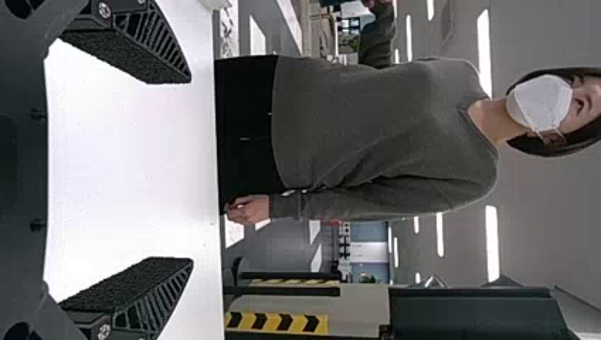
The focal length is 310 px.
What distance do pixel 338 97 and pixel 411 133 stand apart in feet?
0.636

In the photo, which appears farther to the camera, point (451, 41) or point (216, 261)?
point (451, 41)

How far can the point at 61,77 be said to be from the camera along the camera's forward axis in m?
0.292

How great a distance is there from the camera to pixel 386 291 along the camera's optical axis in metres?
2.690

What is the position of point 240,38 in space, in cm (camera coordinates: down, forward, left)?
(-119.4, 282.0, 59.8)

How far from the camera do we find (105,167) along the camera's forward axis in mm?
342

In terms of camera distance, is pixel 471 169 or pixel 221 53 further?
pixel 221 53

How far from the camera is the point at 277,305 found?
246.2cm

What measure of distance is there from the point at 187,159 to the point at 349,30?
14.222m

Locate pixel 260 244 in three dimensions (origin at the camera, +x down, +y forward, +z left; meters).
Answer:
(0.809, 3.285, 0.483)

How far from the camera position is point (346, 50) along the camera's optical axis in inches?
532.53

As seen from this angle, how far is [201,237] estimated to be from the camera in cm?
55.1

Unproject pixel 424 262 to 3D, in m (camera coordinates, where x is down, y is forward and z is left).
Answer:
(2.294, 7.459, -2.898)

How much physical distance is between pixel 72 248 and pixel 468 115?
79.8 cm

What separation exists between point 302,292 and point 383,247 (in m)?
11.983

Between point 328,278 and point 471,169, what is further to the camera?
point 328,278

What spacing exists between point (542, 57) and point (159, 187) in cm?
341.0

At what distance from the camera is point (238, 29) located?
2790 millimetres

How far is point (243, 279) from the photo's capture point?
2661mm

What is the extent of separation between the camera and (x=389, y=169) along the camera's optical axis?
73.1 cm

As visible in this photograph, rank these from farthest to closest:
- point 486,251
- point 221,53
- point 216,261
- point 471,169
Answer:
point 486,251 → point 221,53 → point 471,169 → point 216,261

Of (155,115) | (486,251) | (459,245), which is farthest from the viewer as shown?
(459,245)

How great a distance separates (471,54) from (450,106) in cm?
434.4
